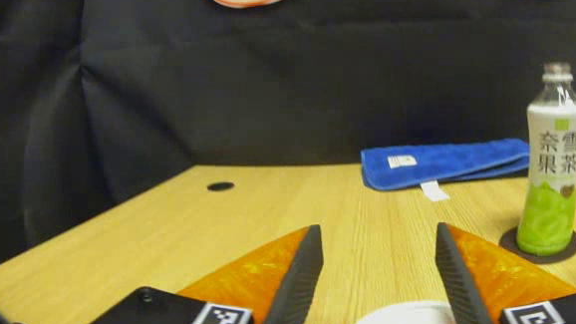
the surface at (348,188) z distance from camera (meters): 0.578
the surface at (411,115) behind the surface at (286,281) (depth) (meters): 0.482
nearer to lens (the surface at (552,103) / the surface at (515,39)): surface at (552,103)
